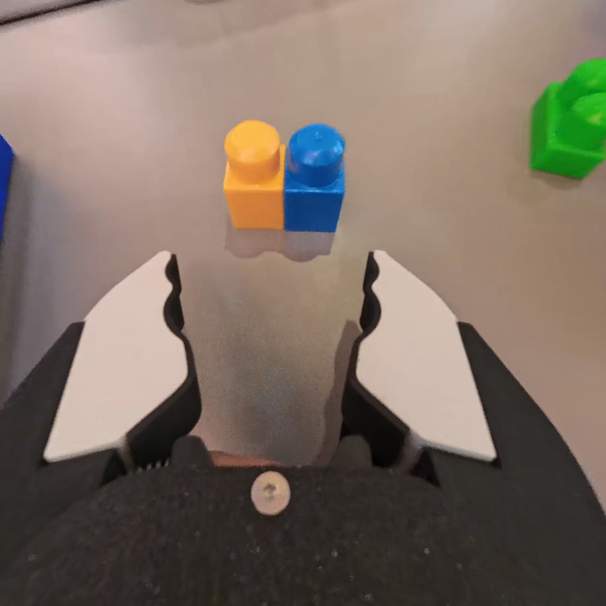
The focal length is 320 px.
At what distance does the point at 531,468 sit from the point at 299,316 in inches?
4.79

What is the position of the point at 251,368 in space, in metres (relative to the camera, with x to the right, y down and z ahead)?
(-0.027, 0.033, 0.164)

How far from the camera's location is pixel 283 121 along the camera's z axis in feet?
0.733

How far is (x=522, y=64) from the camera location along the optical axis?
25.0cm

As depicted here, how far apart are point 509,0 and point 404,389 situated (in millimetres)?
396

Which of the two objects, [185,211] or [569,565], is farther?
[185,211]

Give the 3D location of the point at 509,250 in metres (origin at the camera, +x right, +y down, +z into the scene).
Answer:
(0.119, -0.032, 0.193)

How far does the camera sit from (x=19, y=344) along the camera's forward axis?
0.532ft

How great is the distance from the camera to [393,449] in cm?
7.1

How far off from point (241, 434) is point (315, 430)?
0.114 feet

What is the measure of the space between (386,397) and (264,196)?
0.124 m

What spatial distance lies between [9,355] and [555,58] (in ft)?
1.421

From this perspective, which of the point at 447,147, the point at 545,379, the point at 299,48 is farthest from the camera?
the point at 299,48

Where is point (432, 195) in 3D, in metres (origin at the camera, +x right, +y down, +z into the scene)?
(0.082, -0.070, 0.205)

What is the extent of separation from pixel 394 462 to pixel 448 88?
27.6cm

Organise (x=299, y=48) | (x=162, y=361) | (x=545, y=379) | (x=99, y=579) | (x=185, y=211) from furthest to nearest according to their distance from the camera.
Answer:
(x=299, y=48), (x=185, y=211), (x=545, y=379), (x=162, y=361), (x=99, y=579)

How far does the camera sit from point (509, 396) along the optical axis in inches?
2.93

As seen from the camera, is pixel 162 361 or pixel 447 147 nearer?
pixel 162 361

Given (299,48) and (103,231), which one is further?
(299,48)

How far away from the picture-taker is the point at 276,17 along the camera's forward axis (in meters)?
0.266

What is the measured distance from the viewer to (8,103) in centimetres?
22.2

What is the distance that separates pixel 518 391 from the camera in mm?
76

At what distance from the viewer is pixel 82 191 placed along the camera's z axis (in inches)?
7.75
